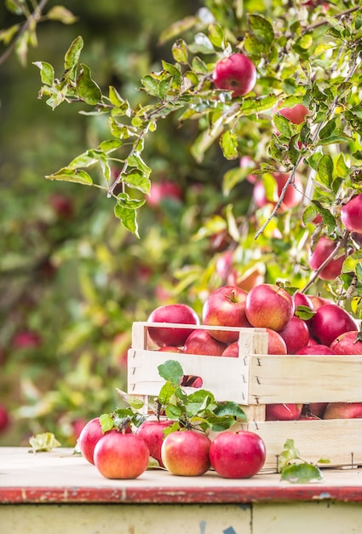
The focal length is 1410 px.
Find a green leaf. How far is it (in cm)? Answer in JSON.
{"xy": [71, 176], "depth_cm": 202.4}
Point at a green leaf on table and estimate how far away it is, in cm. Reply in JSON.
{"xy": [301, 473], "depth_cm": 184.2}
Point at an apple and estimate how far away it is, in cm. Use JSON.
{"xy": [226, 311], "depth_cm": 204.7}
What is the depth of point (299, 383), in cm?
197.5
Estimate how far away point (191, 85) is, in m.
2.091
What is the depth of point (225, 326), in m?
2.046
